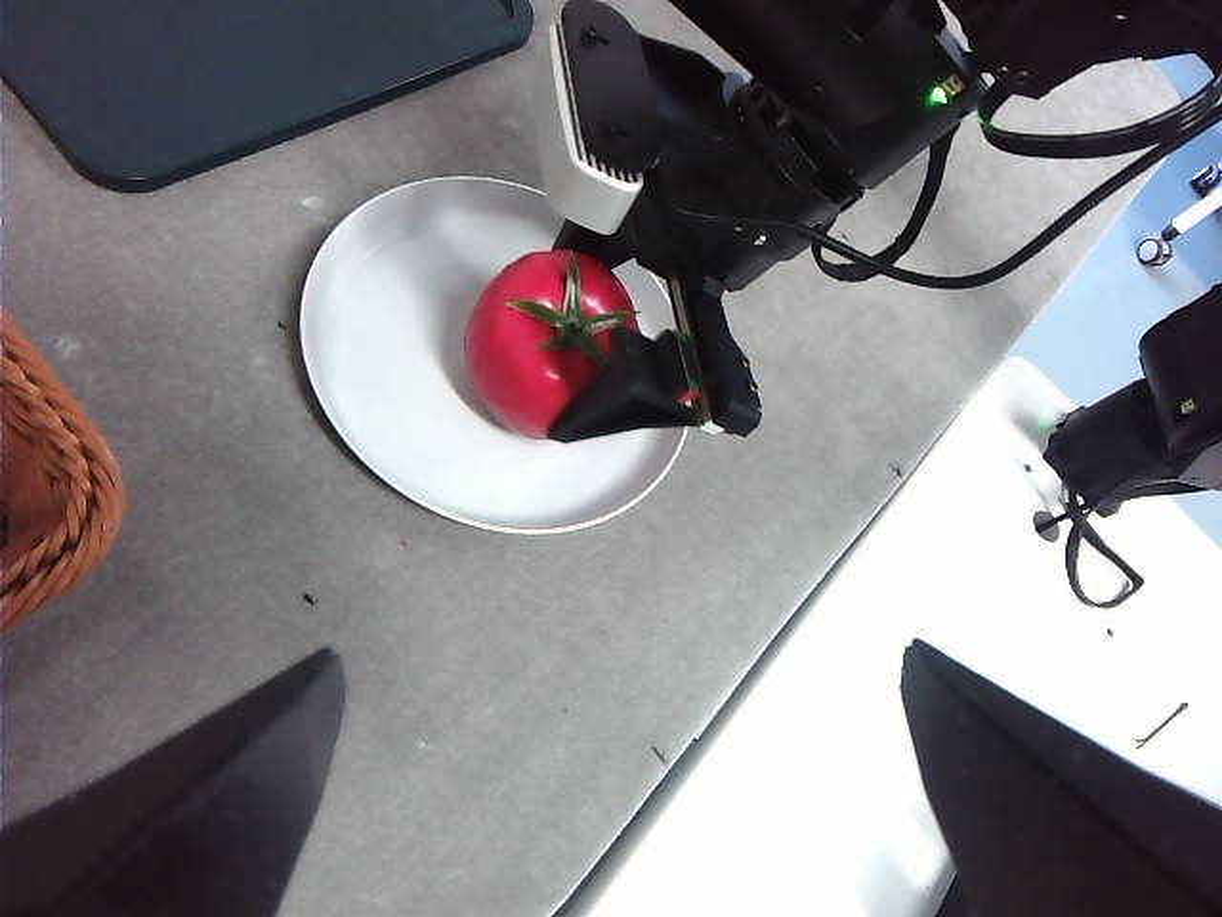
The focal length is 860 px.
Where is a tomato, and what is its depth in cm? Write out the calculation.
Location: (541, 323)
Endpoints: (484, 400), (600, 261)
Span in pixels = √((600 - 484)² + (400 - 261)²) = 181 px
Real span ≈ 7.9 cm
Depth = focal length · real span / span in pixels = 860 · 7.9 / 181 = 37.5 cm
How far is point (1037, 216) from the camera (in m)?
0.653
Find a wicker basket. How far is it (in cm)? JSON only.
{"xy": [62, 486], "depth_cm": 26.8}
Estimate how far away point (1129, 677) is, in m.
0.500
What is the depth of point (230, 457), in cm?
34.8
